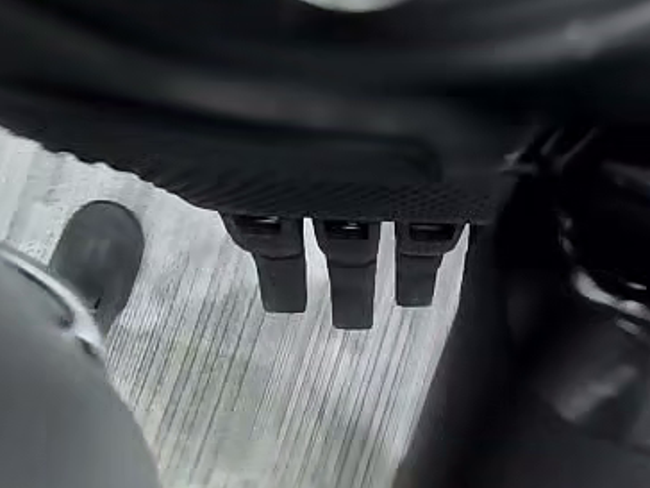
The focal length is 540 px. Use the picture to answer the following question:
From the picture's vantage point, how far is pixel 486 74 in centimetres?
5.5

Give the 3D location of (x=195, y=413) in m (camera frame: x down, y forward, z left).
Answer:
(0.174, 0.563, 0.131)

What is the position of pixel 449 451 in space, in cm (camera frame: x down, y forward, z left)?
(2.9, 7.1, -1.7)

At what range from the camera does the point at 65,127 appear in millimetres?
68

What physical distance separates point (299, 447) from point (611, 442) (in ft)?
1.829

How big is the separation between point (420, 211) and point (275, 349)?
0.518 meters

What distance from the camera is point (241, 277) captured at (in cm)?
58.1

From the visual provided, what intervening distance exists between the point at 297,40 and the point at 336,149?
0.041 ft

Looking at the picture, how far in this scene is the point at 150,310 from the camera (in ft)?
1.860

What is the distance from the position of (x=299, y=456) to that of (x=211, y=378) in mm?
125

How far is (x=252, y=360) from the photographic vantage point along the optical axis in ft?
1.888

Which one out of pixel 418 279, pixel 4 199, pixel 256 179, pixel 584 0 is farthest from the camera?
pixel 4 199

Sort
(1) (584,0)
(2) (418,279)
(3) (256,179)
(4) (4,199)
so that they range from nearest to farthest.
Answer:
(1) (584,0) → (3) (256,179) → (2) (418,279) → (4) (4,199)

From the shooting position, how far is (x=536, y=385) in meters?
0.060

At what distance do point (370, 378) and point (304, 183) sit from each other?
543 millimetres

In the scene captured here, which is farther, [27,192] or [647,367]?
[27,192]

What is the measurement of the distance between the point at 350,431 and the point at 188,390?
6.88 inches

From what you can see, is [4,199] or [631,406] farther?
[4,199]

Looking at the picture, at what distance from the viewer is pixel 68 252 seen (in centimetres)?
54.4

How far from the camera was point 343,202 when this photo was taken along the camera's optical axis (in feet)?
0.261

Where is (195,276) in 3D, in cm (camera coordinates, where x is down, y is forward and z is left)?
(3.5, 57.5, 12.8)

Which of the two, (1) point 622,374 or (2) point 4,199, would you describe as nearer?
(1) point 622,374

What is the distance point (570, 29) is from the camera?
0.050 metres
